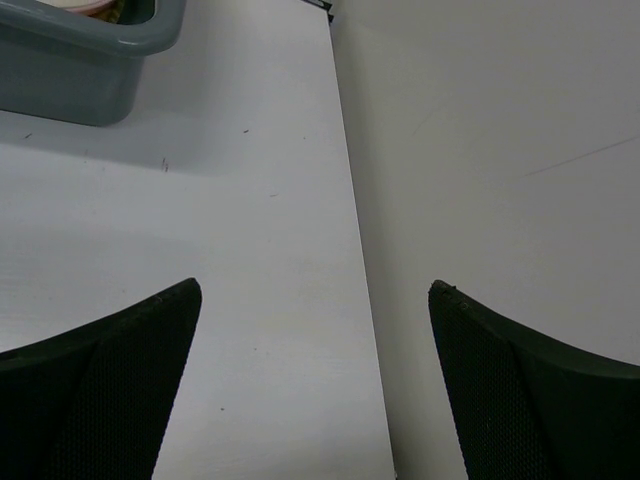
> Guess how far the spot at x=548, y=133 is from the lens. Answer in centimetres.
It's 31.9 centimetres away.
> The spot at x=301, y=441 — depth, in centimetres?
About 36.1 centimetres from the camera.
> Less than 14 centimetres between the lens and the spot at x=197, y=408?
nope
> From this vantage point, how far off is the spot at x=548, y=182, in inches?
Roughly 12.4 inches.
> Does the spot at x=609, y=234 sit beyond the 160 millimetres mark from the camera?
yep
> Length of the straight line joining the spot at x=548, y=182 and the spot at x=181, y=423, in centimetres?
The distance is about 35.9 centimetres.
